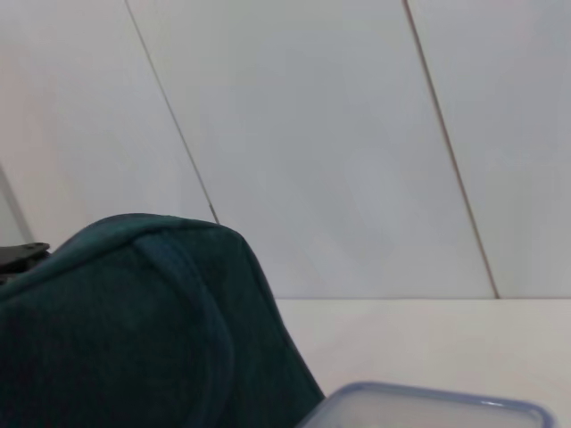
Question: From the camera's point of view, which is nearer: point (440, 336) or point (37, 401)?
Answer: point (37, 401)

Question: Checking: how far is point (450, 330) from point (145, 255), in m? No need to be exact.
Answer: roughly 0.30 m

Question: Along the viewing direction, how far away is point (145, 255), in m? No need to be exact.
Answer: roughly 0.27 m

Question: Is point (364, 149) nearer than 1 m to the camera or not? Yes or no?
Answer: yes

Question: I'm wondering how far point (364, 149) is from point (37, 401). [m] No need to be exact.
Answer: roughly 0.37 m

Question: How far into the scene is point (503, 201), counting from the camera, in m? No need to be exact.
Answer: roughly 0.47 m

